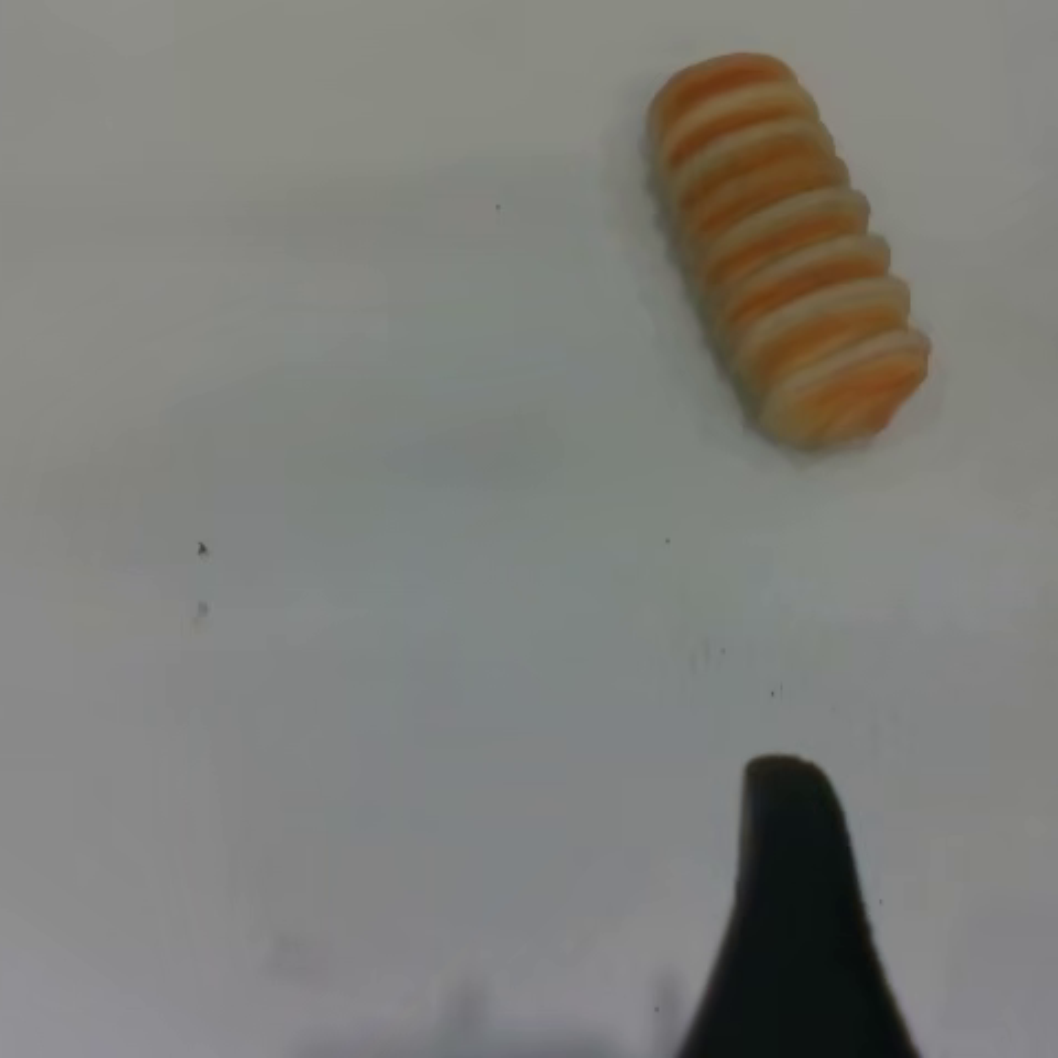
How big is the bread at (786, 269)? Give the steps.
Physical size ≈ 14.7 cm
Edges: (690, 66), (865, 436)
Size in pixels = √((865 - 690)² + (436 - 66)²) = 409 px
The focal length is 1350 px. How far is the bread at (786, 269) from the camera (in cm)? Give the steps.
Distance = focal length · physical size / size in pixels = 1350 · 14.7 / 409 = 48.5 cm
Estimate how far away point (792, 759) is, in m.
0.434
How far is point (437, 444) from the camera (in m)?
0.466
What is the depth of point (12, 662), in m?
0.434
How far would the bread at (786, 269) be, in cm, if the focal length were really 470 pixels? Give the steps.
Distance = focal length · physical size / size in pixels = 470 · 14.7 / 409 = 16.9 cm
